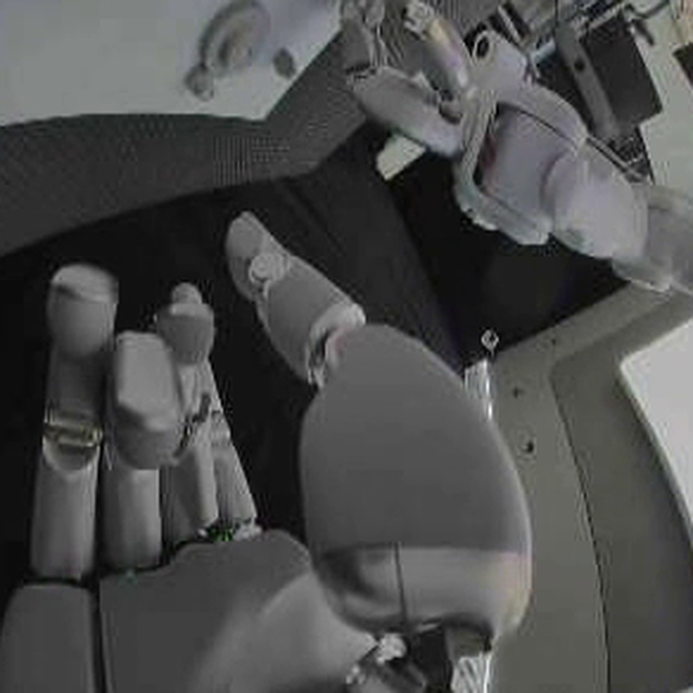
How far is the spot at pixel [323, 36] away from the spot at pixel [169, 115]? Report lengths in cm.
18.2 cm.
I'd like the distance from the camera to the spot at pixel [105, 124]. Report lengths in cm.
17.2 cm.
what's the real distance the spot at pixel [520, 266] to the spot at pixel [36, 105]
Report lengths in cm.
387.3 cm.
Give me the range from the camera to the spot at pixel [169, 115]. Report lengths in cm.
22.7 cm.
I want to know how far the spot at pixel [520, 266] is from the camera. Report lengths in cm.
330.4 cm.
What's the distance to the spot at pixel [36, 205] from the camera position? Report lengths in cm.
16.5 cm.
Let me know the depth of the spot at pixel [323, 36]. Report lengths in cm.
28.9 cm.
